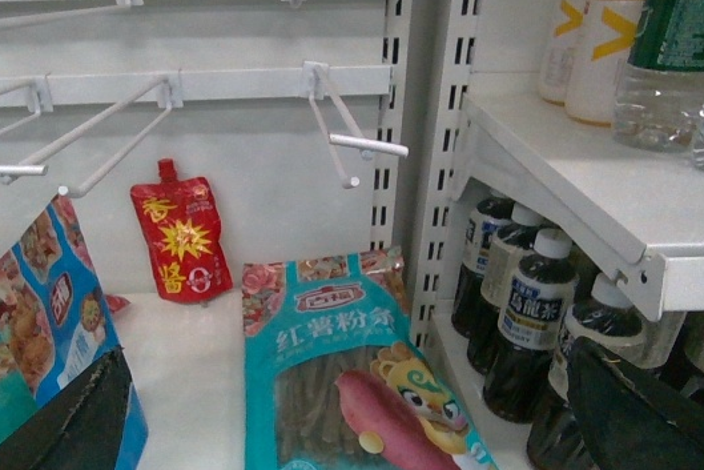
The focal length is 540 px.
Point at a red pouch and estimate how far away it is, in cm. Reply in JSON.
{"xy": [176, 209], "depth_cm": 63.0}
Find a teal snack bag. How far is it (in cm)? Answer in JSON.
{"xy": [369, 462], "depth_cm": 40.8}
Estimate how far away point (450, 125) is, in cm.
61.6
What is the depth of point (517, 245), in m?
0.55
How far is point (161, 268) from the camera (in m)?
0.66
